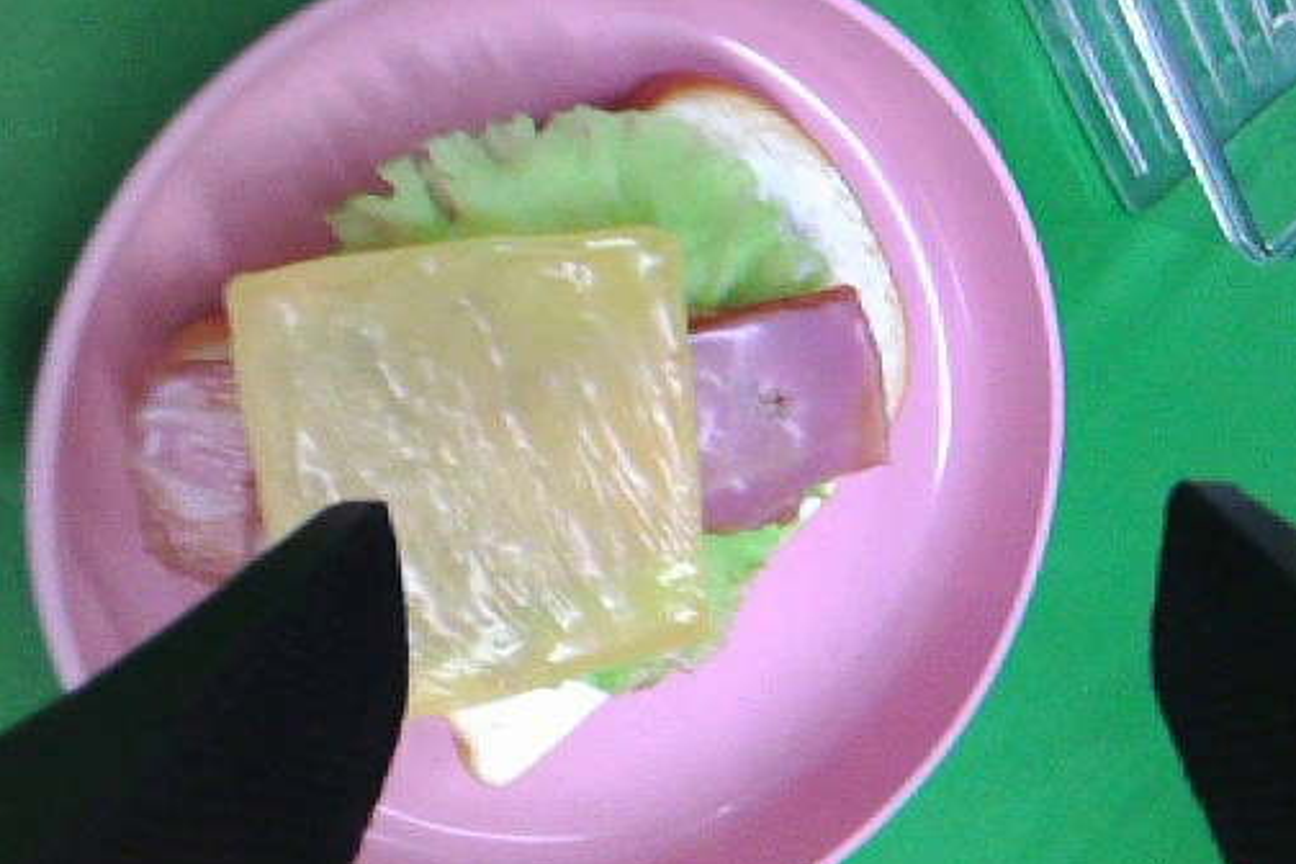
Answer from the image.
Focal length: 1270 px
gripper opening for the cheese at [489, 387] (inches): 3.2
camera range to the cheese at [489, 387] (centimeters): 23.8
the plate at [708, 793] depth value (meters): 0.293
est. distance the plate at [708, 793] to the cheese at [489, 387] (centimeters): 12.0
